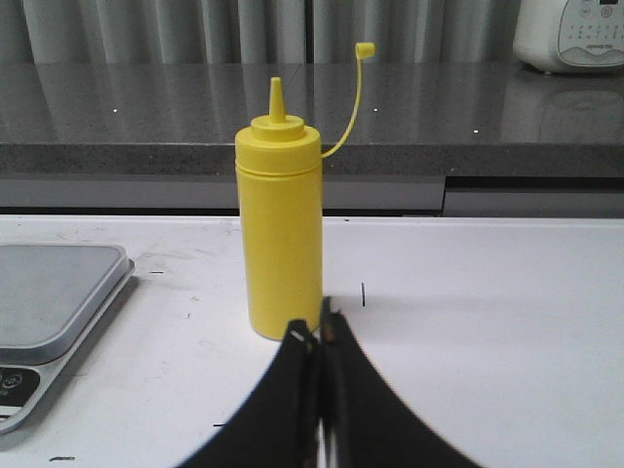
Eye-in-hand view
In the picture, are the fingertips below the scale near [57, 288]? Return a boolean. true
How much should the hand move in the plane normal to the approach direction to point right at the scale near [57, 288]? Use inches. left by 8.4, down by 4.7
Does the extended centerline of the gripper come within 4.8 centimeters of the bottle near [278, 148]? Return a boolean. true
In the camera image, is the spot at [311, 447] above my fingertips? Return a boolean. false
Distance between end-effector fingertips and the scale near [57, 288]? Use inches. 14.0
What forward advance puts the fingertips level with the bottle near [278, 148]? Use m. 0.218
